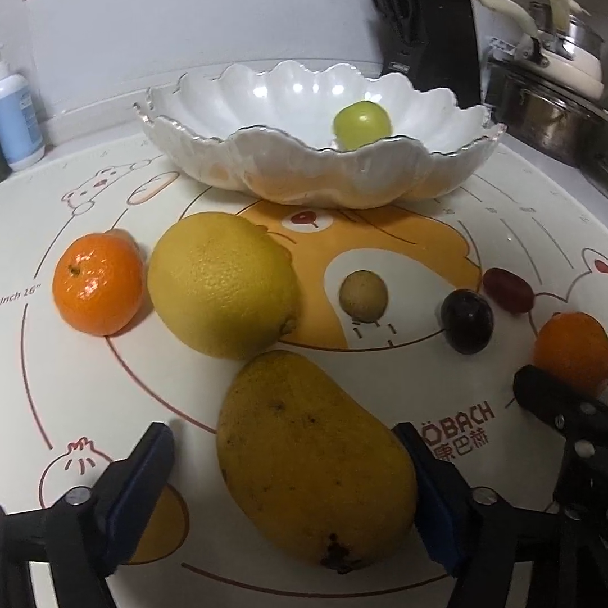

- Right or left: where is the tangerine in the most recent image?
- Left
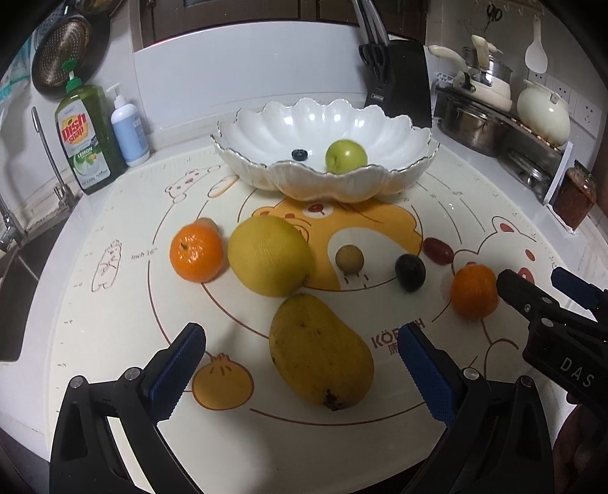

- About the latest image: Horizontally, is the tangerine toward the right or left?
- Right
